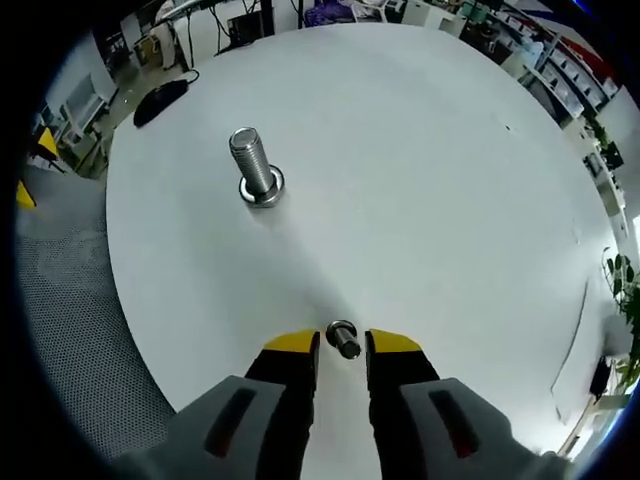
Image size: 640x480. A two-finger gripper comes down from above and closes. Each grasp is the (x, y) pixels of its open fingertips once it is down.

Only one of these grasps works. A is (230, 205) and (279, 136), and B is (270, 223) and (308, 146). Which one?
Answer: A

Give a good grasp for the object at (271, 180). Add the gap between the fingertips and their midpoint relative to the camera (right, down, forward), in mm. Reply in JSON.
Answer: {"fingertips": [[227, 182], [282, 155]], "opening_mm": 41, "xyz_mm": [-53, -47, 128]}

